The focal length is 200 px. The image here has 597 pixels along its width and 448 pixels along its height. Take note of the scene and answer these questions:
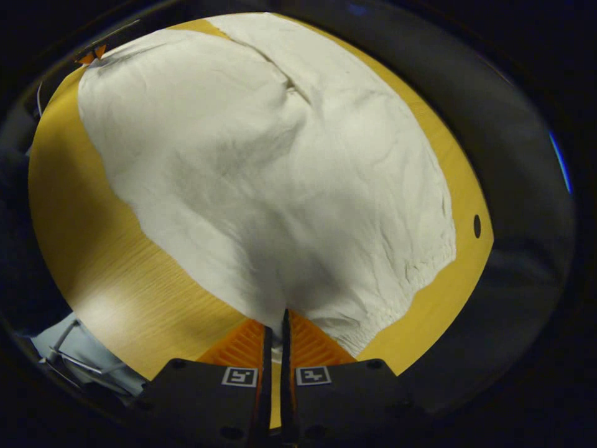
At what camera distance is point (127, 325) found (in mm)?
107

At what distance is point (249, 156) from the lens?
0.148 metres

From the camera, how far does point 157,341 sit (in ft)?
0.378

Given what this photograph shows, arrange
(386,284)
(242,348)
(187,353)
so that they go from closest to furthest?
(242,348) → (187,353) → (386,284)

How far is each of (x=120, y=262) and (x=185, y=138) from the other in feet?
0.422

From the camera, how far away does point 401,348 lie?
7.99 inches

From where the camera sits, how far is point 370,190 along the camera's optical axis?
0.622 ft

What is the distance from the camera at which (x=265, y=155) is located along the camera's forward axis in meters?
0.154

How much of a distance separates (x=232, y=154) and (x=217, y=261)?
0.314 ft

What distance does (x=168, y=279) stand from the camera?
0.125m

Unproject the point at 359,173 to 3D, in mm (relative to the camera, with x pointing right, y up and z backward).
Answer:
(61, 56, -185)

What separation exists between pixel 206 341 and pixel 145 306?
63 millimetres

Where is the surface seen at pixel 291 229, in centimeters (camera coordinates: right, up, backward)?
(-0.6, -0.5, -15.8)

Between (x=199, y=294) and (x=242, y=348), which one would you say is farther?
(x=199, y=294)

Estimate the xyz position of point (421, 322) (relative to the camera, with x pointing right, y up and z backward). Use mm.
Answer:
(183, -155, -213)

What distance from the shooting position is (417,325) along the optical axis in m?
0.211

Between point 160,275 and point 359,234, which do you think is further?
point 359,234

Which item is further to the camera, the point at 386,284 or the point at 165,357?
the point at 386,284

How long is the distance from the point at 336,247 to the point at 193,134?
0.163m

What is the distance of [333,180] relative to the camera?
17.5 cm

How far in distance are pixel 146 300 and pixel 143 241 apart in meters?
0.058

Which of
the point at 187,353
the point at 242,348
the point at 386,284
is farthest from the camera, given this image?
the point at 386,284

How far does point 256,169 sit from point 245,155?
0.052 ft
